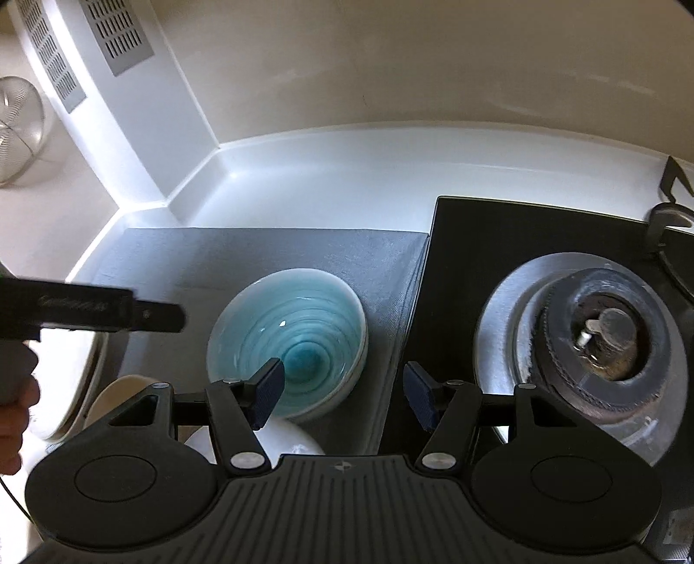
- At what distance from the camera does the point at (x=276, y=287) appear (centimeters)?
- Around 26.4 centimetres.
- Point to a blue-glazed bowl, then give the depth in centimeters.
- (x=295, y=330), 27.1 centimetres
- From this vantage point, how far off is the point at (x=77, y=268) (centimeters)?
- Around 39.3 centimetres.
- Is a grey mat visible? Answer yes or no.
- Yes.
